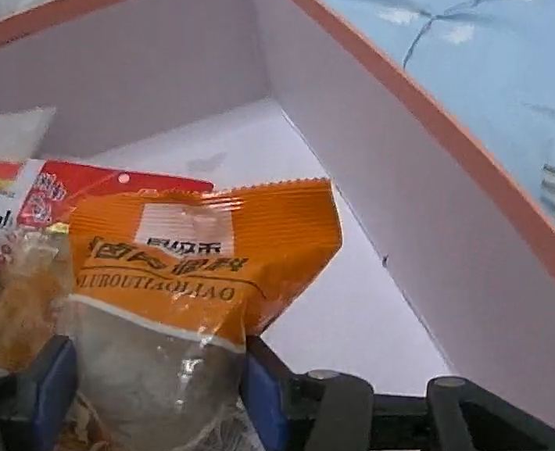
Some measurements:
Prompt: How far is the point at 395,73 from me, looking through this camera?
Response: I'd say 20.0 centimeters.

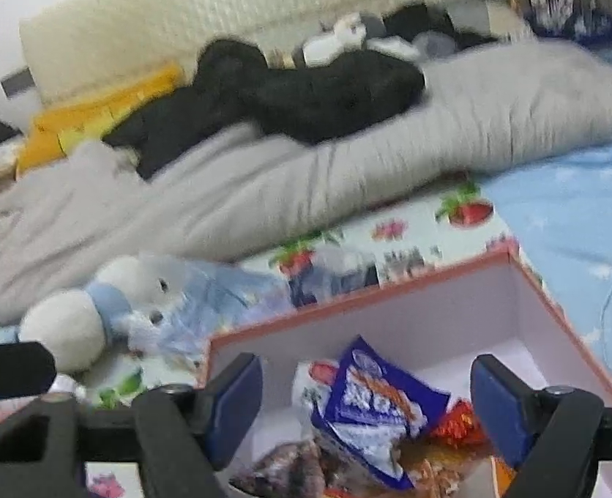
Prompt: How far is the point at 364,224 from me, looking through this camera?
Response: I'd say 83.3 centimeters.

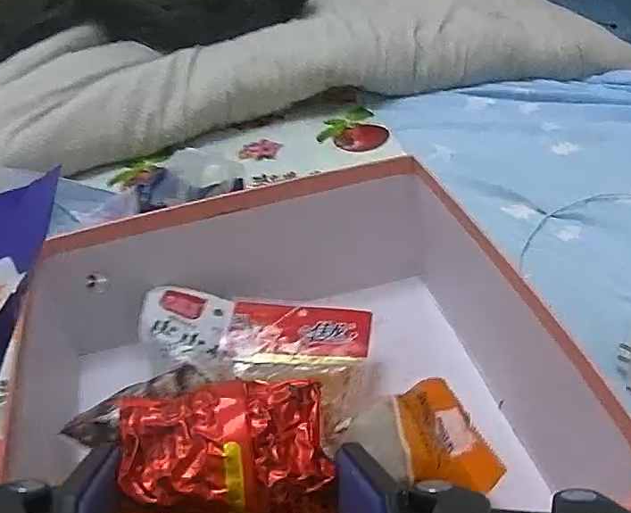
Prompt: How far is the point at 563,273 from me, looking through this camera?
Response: I'd say 56.0 centimeters.

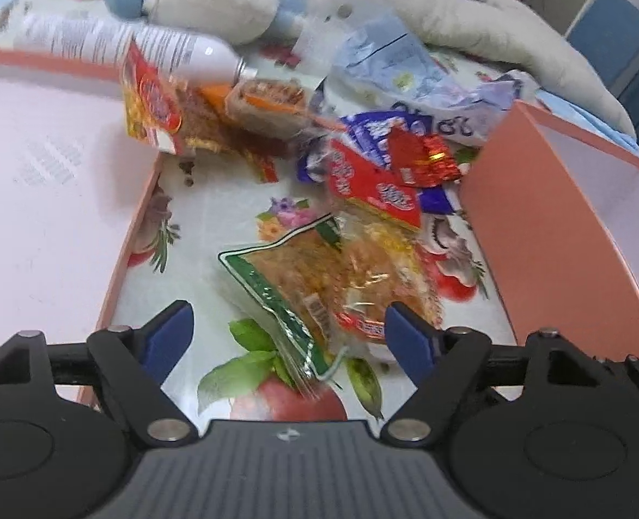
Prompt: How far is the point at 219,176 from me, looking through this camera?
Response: I'd say 29.8 centimeters.

